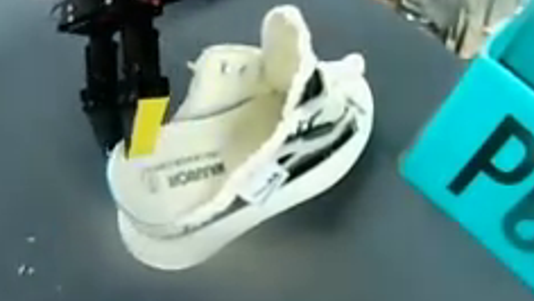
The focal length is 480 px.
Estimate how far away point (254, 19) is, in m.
0.540
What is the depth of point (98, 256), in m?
0.316
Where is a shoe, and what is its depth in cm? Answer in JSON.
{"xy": [216, 195], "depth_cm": 32.7}
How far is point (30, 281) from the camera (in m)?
0.285
